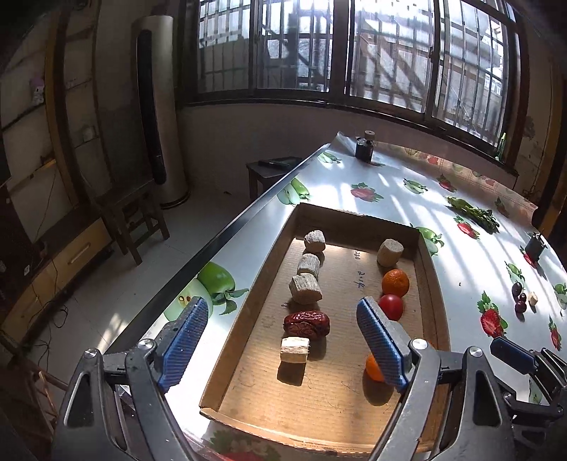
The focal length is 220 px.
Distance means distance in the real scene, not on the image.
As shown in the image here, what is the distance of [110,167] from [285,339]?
184.3cm

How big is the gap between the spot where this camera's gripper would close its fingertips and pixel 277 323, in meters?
0.099

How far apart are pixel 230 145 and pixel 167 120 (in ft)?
1.905

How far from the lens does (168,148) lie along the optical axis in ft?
4.864

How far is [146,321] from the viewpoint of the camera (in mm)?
187

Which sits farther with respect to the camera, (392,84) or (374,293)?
(392,84)

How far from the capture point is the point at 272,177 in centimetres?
114.2

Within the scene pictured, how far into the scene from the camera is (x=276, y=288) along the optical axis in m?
0.251

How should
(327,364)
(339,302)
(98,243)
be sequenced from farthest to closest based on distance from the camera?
(98,243), (339,302), (327,364)

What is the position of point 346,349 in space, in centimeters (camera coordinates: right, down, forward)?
(6.3, 10.9, 19.0)

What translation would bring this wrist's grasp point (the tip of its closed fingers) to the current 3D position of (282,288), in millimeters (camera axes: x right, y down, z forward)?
(0, 23, 120)

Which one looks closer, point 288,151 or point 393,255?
point 393,255

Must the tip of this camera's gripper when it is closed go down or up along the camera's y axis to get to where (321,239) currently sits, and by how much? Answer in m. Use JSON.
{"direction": "up", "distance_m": 0.035}

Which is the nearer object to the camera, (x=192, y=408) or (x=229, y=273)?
(x=192, y=408)

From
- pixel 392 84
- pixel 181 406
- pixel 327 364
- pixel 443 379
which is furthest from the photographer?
pixel 392 84

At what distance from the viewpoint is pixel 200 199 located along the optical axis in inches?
73.24

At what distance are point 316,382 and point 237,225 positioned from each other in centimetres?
23.1

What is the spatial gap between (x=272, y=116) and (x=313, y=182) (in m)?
1.126

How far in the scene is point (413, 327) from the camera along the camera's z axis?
0.673 feet

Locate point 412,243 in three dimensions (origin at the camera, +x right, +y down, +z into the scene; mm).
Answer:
(204, 8, 300)

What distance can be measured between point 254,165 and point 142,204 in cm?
89.0

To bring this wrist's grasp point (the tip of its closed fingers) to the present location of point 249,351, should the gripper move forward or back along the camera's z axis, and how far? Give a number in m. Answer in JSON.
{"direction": "forward", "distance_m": 0.059}

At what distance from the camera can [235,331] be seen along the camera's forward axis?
0.175 metres

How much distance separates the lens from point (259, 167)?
125.0 centimetres

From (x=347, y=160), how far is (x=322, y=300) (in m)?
0.505

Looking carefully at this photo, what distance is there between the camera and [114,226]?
1.169 meters

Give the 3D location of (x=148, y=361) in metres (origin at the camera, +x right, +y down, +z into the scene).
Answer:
(-0.050, 0.046, 0.060)
